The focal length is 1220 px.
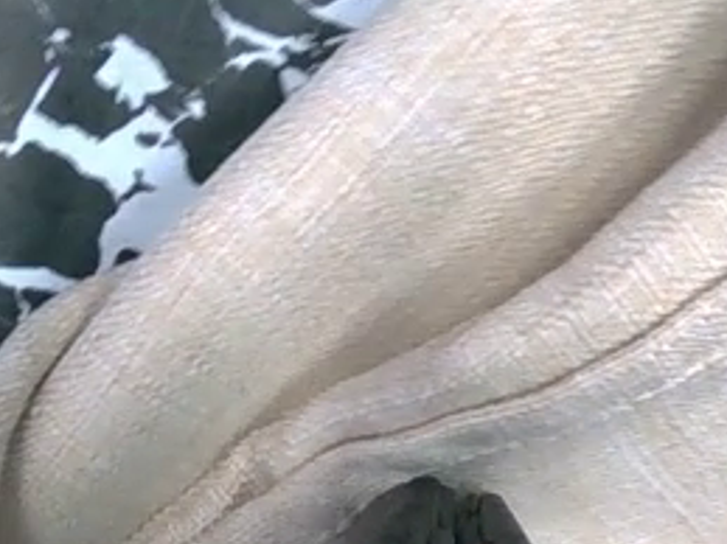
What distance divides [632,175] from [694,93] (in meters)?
0.01

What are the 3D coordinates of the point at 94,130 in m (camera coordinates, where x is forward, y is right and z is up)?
(0.144, -0.030, 0.016)

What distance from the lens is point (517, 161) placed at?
5.62 inches

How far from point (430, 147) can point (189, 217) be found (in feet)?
0.09

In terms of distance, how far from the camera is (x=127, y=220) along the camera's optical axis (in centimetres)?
14.7

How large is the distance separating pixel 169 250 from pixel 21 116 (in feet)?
0.08

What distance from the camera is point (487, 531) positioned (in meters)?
0.12

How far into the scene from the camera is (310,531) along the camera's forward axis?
0.14 m

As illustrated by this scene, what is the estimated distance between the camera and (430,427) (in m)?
0.14

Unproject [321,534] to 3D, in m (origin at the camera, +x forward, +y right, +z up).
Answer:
(0.145, -0.005, -0.032)

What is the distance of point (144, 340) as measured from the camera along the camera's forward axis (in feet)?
0.45

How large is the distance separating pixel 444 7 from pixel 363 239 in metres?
0.03

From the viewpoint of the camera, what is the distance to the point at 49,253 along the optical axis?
14.6 centimetres

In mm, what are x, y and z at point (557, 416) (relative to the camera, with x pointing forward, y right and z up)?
(139, 23, -17)

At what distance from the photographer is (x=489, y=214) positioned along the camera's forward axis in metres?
0.14

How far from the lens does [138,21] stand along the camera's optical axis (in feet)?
0.47

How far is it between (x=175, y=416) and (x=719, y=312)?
63 mm
